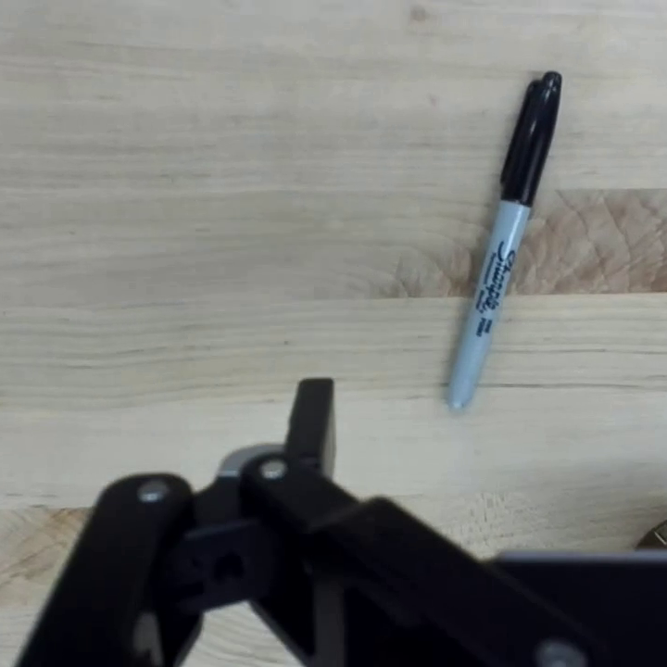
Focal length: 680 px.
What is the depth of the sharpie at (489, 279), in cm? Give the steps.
Real span ~ 13.7 cm
Edges: (452, 409), (551, 71)
Span in the image = sqrt((551 - 452)**2 + (409 - 71)**2) = 352 px
Distance from the camera = focal length * real span / span in the image = 680 * 13.7 / 352 = 26.5 cm
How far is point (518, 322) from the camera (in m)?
0.282
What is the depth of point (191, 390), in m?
0.278
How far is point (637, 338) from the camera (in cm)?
28.6
